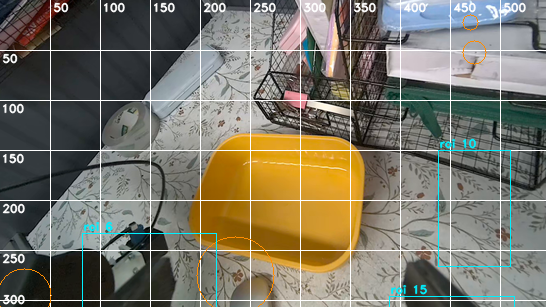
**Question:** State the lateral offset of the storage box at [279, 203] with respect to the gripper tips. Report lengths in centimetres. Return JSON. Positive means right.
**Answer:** {"right_cm": -2.3}

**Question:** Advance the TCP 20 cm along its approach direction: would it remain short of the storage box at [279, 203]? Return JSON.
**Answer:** {"value": true}

